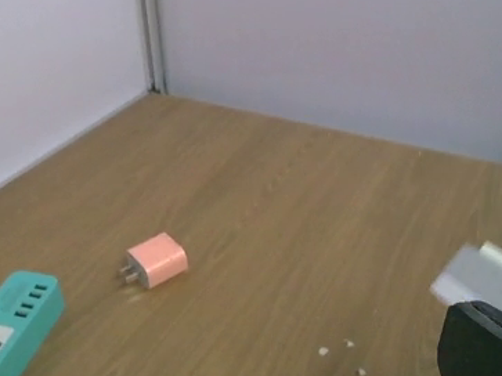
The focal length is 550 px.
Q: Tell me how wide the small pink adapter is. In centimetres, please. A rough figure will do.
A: 4 cm.
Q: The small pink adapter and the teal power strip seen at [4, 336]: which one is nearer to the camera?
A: The teal power strip.
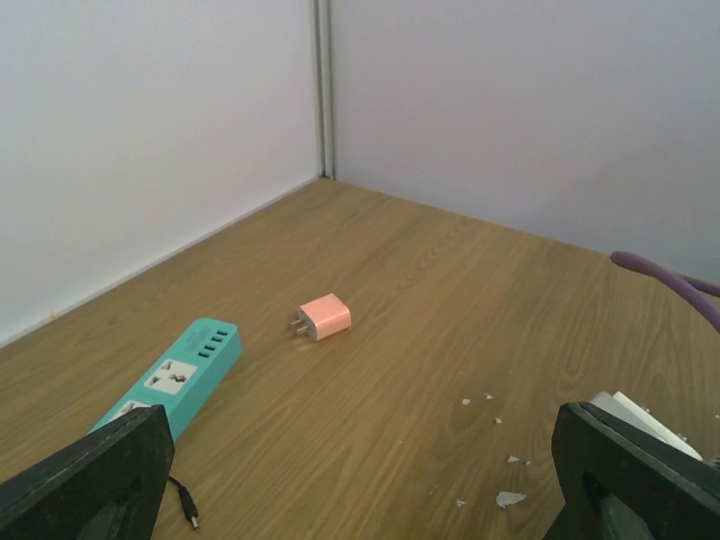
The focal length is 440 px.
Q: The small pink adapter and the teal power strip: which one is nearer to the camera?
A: The teal power strip.
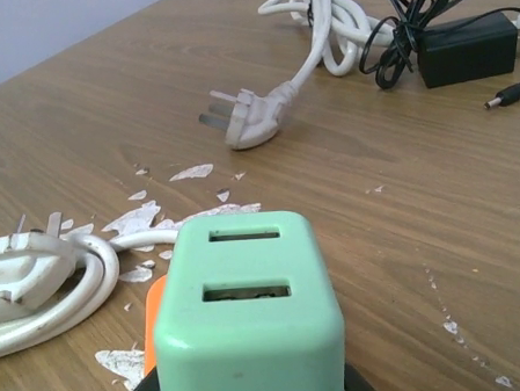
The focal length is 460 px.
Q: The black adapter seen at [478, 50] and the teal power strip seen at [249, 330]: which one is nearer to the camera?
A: The teal power strip.
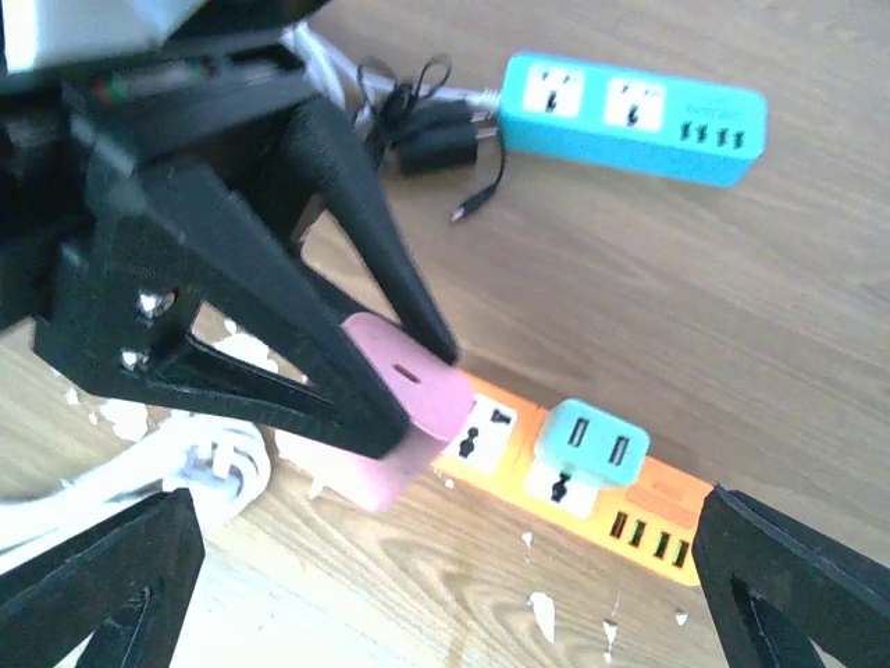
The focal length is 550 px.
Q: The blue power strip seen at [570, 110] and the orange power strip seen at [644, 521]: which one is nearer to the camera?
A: The orange power strip.
